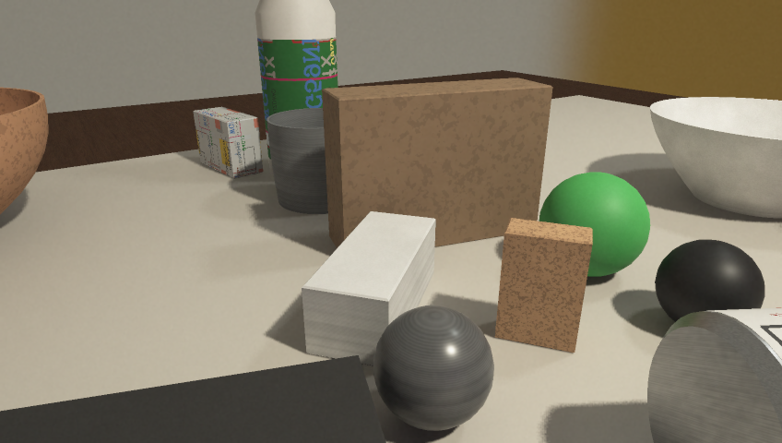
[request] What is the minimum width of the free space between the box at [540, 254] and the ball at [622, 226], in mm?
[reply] 38
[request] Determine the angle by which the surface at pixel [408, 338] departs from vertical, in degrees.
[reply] 54
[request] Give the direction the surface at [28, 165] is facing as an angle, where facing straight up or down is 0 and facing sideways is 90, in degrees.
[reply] 63
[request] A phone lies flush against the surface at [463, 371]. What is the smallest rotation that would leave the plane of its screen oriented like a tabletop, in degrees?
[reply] 62
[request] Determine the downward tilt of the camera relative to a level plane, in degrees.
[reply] 23
